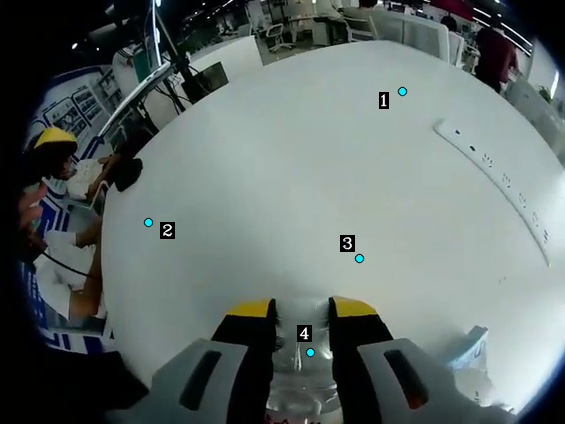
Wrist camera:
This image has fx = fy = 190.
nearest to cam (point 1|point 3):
point 3
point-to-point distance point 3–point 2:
274 millimetres
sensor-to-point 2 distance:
205 millimetres
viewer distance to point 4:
96 millimetres
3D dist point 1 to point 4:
393 millimetres
